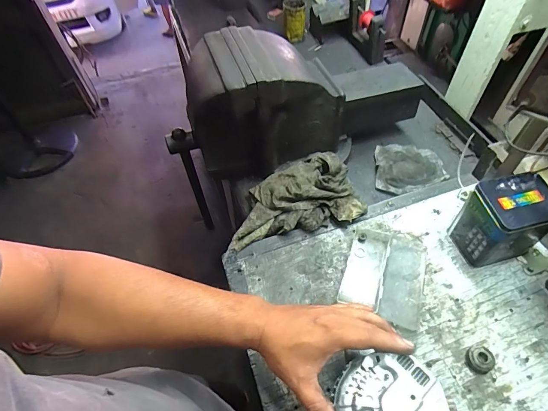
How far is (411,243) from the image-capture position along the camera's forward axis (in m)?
0.639

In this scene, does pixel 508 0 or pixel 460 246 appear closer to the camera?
pixel 460 246

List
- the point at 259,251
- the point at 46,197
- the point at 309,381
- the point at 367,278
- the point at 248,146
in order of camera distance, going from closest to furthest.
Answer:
1. the point at 309,381
2. the point at 367,278
3. the point at 259,251
4. the point at 248,146
5. the point at 46,197

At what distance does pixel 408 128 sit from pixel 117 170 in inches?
62.66

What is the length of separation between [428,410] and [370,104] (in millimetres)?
598

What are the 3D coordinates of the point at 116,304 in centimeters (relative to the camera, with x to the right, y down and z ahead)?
(-16.5, 10.5, 36.8)

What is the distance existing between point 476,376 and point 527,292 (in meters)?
0.190

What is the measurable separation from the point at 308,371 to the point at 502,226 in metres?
0.376

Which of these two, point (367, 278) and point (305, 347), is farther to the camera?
point (367, 278)

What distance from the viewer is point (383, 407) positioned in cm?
33.8

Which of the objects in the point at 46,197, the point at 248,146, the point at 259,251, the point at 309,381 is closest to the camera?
the point at 309,381

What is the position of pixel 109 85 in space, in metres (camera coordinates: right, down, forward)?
(-1.158, -0.852, 2.463)

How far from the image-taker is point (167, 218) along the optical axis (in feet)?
5.930

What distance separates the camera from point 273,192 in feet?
2.234

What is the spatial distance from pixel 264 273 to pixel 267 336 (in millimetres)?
232

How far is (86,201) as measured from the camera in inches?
71.69

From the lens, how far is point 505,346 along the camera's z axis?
1.691 ft

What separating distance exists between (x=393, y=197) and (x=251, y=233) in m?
0.319

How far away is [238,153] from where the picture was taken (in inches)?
29.02

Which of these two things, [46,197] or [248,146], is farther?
[46,197]

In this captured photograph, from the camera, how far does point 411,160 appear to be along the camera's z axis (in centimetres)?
80.6

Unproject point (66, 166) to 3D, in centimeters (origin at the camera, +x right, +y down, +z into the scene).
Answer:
(-114.3, -21.6, 194.7)

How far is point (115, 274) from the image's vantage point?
38.1 cm
